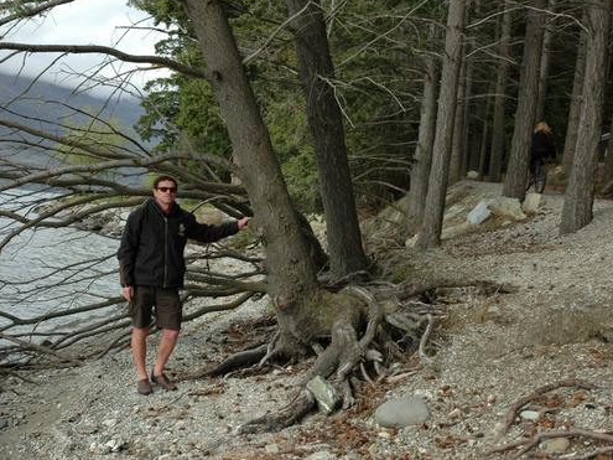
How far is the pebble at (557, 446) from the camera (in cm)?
432.4
